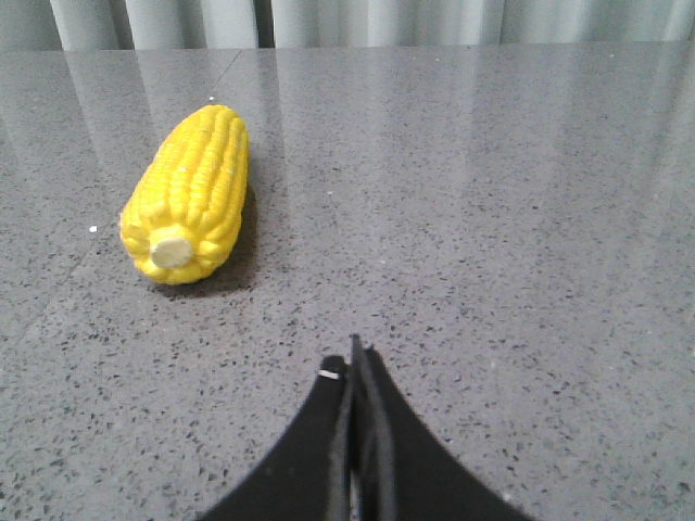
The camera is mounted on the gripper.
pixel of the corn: (187, 193)
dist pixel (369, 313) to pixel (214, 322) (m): 0.065
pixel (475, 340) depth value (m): 0.212
